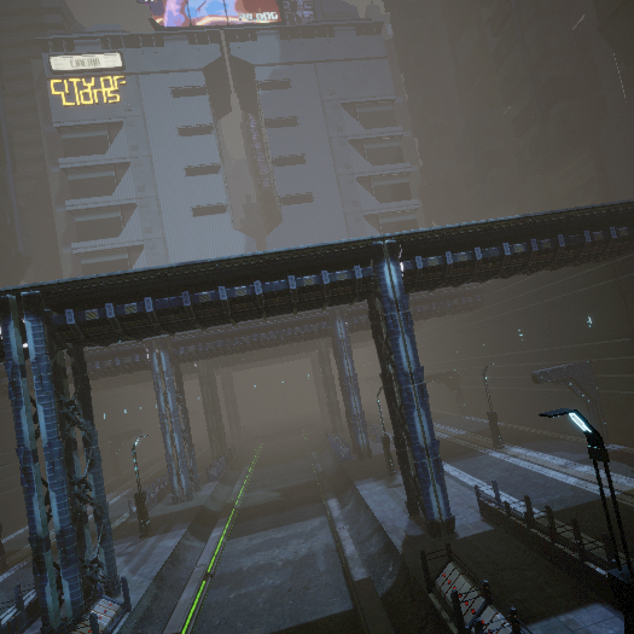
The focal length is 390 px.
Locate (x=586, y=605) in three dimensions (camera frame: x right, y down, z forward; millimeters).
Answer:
(6959, 7463, 8995)

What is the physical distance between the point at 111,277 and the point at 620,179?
4144cm

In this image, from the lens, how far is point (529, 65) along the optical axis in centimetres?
3898

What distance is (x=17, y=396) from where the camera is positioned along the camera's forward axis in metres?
14.1

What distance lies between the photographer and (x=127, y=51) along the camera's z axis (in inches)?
2384

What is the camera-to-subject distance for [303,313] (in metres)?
29.9

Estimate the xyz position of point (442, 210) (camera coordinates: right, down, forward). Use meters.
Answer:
(20.45, -16.96, 62.49)

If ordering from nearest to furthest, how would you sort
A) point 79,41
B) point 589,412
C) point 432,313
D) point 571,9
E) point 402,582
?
point 402,582, point 589,412, point 432,313, point 571,9, point 79,41

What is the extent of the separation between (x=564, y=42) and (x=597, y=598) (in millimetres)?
46640

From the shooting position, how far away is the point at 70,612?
13.0m

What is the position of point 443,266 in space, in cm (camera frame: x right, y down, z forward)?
(546, -212, 1636)

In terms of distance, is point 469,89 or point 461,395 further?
point 469,89

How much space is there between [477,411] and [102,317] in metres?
33.5

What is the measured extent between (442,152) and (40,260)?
68.1 metres

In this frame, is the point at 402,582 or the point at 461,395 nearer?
the point at 402,582

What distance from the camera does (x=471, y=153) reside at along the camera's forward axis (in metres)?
53.1

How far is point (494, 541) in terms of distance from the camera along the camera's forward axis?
1308 centimetres

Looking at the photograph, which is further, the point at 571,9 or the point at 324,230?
the point at 324,230

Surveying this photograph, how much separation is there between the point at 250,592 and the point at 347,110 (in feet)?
211

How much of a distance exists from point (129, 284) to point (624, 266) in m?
22.7

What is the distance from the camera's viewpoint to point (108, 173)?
57929 millimetres

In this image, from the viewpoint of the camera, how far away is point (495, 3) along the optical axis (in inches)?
1741

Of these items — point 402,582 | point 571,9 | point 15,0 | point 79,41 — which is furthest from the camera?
point 15,0
